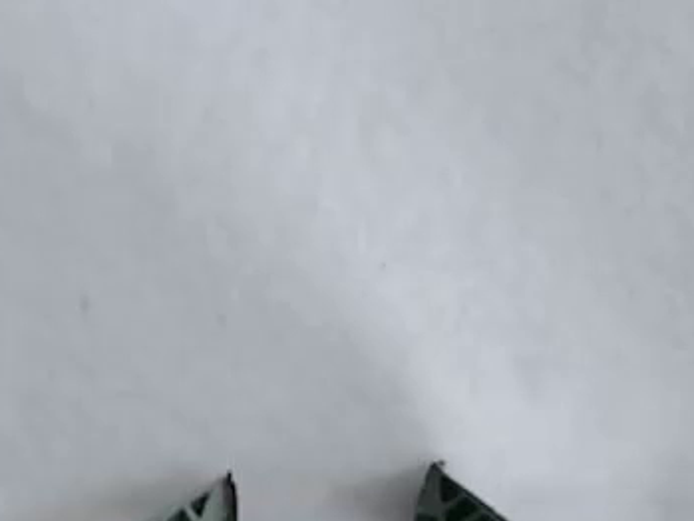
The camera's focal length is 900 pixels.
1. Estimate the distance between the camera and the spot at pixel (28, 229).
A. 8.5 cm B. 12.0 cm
B. 12.0 cm
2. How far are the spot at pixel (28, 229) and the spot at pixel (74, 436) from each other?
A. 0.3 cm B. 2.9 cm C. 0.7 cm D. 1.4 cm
B. 2.9 cm
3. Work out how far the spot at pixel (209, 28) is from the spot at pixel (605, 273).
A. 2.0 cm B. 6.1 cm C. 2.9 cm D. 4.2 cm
B. 6.1 cm
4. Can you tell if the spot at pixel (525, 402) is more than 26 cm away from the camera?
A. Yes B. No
B. No
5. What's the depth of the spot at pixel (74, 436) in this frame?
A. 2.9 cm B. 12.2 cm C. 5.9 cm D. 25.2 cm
B. 12.2 cm
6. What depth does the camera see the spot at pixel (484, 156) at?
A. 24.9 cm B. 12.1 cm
B. 12.1 cm
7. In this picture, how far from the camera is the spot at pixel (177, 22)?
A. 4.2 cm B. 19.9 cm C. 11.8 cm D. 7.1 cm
C. 11.8 cm
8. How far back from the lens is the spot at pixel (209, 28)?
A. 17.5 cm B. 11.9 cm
B. 11.9 cm
